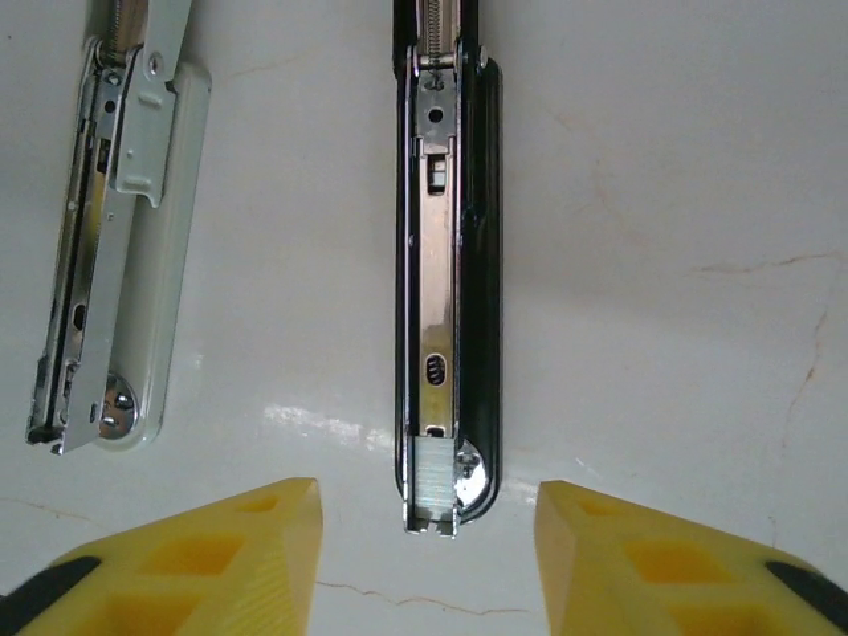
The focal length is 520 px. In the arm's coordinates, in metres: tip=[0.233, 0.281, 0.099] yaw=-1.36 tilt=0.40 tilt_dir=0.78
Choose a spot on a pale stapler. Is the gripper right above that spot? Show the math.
Pale stapler: at (172, 265)
Going straight down, the gripper lands at: (477, 398)
Offset right in the picture ~ -0.119 m
Offset up in the picture ~ 0.039 m
Picture right, in the arm's axes = (cos(yaw), sin(yaw)) = (cos(-1.36), sin(-1.36)) = (0.209, -0.978)
Picture up, in the arm's axes = (-sin(yaw), cos(yaw)) = (0.978, 0.209)
Move = offset right * picture right + offset up * picture up = -0.119 * (0.209, -0.978) + 0.039 * (0.978, 0.209) = (0.013, 0.125) m
Target = tip + move = (0.233, 0.281) + (0.013, 0.125) = (0.246, 0.406) m
Length of the move = sqrt(0.013**2 + 0.125**2) = 0.126 m
Lined up (within 0.02 m)? 0.126 >= 0.02, so no
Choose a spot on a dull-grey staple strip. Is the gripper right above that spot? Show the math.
Dull-grey staple strip: at (429, 480)
Going straight down, the gripper lands at: (477, 398)
Offset right in the picture ~ -0.012 m
Offset up in the picture ~ -0.023 m
Picture right, in the arm's axes = (cos(yaw), sin(yaw)) = (cos(-1.36), sin(-1.36)) = (0.209, -0.978)
Picture up, in the arm's axes = (-sin(yaw), cos(yaw)) = (0.978, 0.209)
Move = offset right * picture right + offset up * picture up = -0.012 * (0.209, -0.978) + (-0.023) * (0.978, 0.209) = (-0.025, 0.007) m
Target = tip + move = (0.233, 0.281) + (-0.025, 0.007) = (0.208, 0.288) m
Length of the move = sqrt((-0.025)**2 + 0.007**2) = 0.026 m
Lined up (within 0.02 m)? 0.026 >= 0.02, so no
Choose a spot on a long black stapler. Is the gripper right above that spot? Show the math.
Long black stapler: at (448, 265)
Going straight down, the gripper lands at: (477, 398)
Offset right in the picture ~ -0.008 m
Offset up in the picture ~ 0.041 m
Picture right, in the arm's axes = (cos(yaw), sin(yaw)) = (cos(-1.36), sin(-1.36)) = (0.209, -0.978)
Picture up, in the arm's axes = (-sin(yaw), cos(yaw)) = (0.978, 0.209)
Move = offset right * picture right + offset up * picture up = -0.008 * (0.209, -0.978) + 0.041 * (0.978, 0.209) = (0.038, 0.016) m
Target = tip + move = (0.233, 0.281) + (0.038, 0.016) = (0.271, 0.297) m
Length of the move = sqrt(0.038**2 + 0.016**2) = 0.041 m
Lined up (within 0.02 m)? 0.041 >= 0.02, so no
